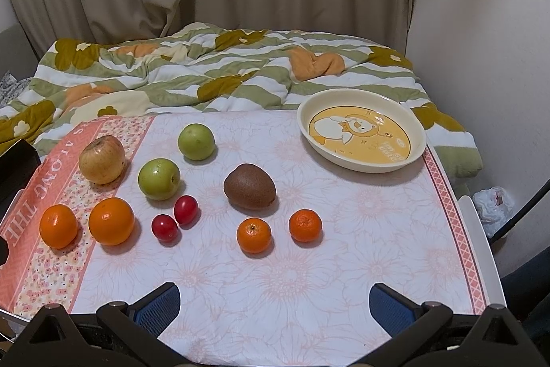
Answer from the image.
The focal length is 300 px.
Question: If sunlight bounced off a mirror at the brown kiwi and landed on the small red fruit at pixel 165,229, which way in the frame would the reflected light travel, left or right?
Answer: left

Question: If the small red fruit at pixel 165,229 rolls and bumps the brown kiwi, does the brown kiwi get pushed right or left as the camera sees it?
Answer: right

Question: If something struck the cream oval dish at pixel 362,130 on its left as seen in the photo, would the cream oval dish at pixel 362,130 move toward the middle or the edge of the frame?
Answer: the edge

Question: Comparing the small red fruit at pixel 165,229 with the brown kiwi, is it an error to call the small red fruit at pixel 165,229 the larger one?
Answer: yes

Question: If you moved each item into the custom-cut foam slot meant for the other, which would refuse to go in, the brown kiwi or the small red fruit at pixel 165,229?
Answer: the brown kiwi

